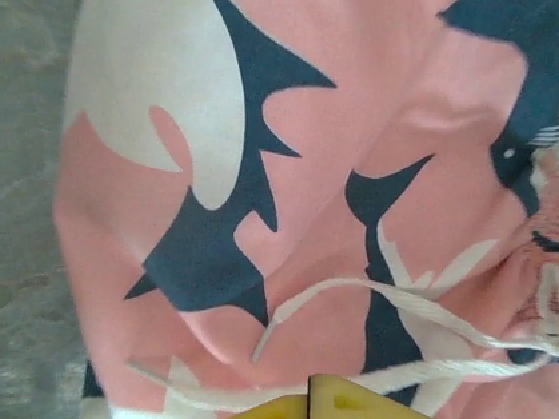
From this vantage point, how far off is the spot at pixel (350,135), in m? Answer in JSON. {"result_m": 0.145}
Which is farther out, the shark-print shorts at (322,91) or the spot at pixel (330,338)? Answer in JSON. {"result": "spot at pixel (330,338)"}
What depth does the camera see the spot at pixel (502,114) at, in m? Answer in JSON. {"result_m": 0.172}
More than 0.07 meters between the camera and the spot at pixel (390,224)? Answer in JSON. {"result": true}
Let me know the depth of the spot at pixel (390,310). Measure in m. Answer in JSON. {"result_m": 0.174}
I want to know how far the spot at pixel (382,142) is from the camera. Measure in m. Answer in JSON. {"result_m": 0.166}
